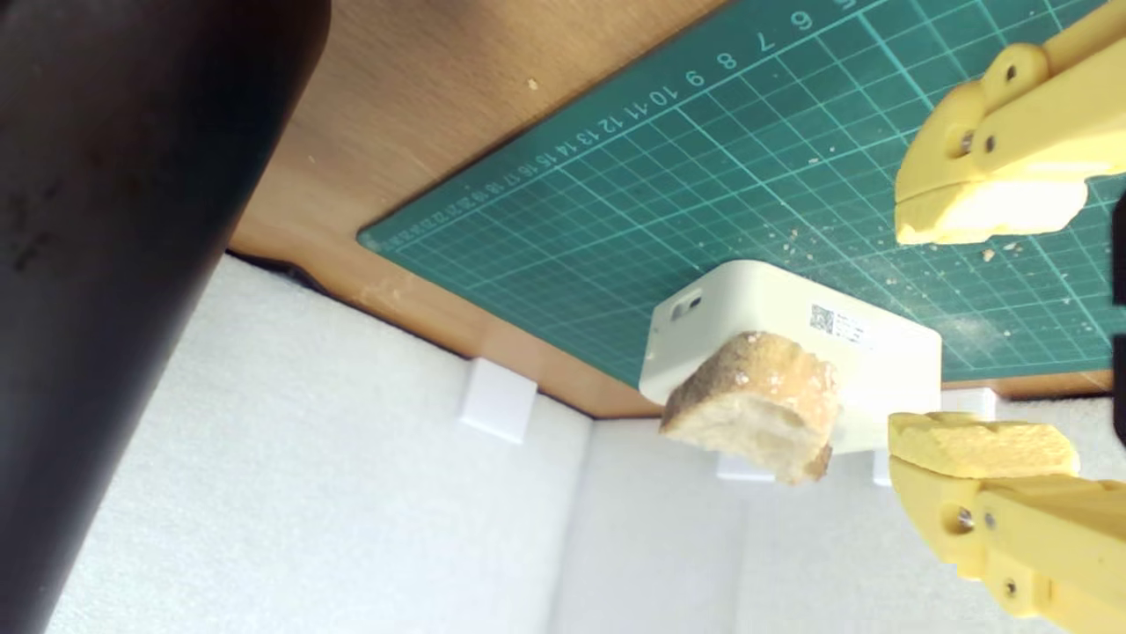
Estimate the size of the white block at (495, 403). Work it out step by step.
Actual size: about 6.2 cm
Endpoints: (485, 431), (508, 370)
Size in pixels = sqrt((508 - 485)^2 + (431 - 370)^2) = 65 px
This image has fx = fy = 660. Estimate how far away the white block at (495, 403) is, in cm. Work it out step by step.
Distance from the camera = focal length * actual size / size in pixels = 660 * 6.2 / 65 = 63.0 cm
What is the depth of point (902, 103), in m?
0.227
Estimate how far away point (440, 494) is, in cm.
60.1
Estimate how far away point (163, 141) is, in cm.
15.3
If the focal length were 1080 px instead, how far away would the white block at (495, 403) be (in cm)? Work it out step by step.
Distance from the camera = focal length * actual size / size in pixels = 1080 * 6.2 / 65 = 103.0 cm
